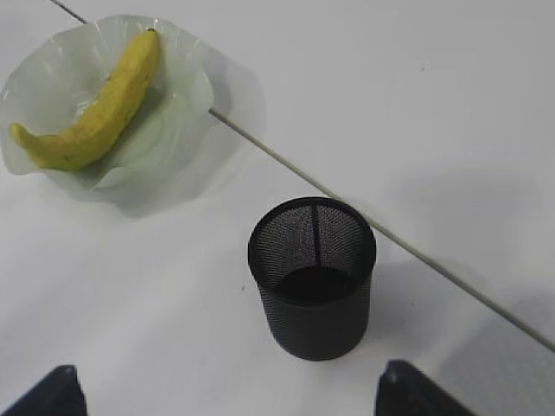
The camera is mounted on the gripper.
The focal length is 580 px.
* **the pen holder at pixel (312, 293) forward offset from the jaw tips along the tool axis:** 313 millimetres
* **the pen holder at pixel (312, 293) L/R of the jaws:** right
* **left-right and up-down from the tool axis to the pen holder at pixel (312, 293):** 75 millimetres right; 147 millimetres down
